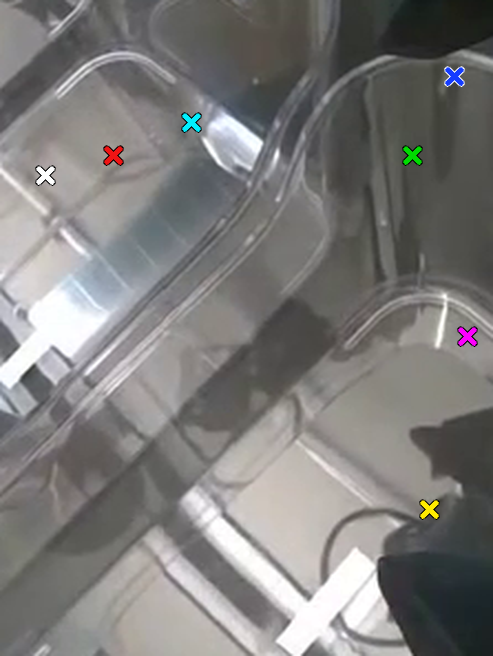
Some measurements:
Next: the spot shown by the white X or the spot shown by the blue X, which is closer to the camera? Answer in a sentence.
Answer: From the camera's viewpoint, the closer of the spot shown by the white X and the spot shown by the blue X is the spot shown by the blue X.
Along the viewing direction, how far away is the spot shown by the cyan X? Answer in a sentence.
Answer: The distance between the lens and the spot shown by the cyan X is 29.9 centimetres.
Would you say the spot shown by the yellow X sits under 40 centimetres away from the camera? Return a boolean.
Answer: True
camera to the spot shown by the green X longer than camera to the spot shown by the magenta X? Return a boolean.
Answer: False
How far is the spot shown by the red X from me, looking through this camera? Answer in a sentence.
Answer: The spot shown by the red X sits 30.2 centimetres from the camera.
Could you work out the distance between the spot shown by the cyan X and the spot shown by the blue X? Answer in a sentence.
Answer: distance from the spot shown by the cyan X to the spot shown by the blue X is roughly 15.6 centimetres
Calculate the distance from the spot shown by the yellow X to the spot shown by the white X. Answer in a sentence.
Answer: The direct distance between the spot shown by the yellow X and the spot shown by the white X works out to 20.3 centimetres.
